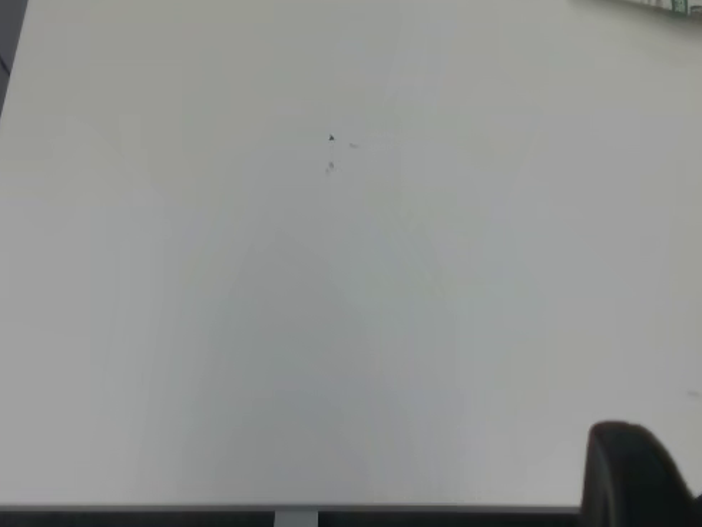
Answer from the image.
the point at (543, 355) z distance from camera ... 49.3 cm
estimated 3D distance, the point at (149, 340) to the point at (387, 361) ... 13.9 cm
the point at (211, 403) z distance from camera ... 49.3 cm
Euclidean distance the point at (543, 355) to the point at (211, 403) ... 18.9 cm
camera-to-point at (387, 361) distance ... 49.8 cm
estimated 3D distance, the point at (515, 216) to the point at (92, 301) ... 25.9 cm
